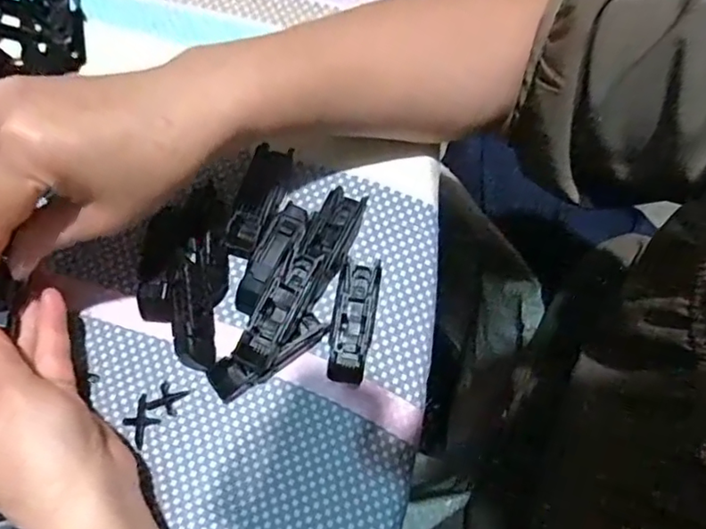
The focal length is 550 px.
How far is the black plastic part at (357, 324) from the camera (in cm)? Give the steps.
Edge pixels: (362, 265), (343, 383)
Actual span ≈ 6.4 cm
Span in the image = sqrt((362 - 343)^2 + (383 - 265)^2) = 120 px
Depth = focal length * actual span / span in the image = 550 * 6.4 / 120 = 29.3 cm
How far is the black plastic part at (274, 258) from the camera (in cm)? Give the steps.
Edge pixels: (300, 207), (238, 311)
Actual span ≈ 6.7 cm
Span in the image = sqrt((300 - 238)^2 + (311 - 207)^2) = 121 px
Depth = focal length * actual span / span in the image = 550 * 6.7 / 121 = 30.5 cm
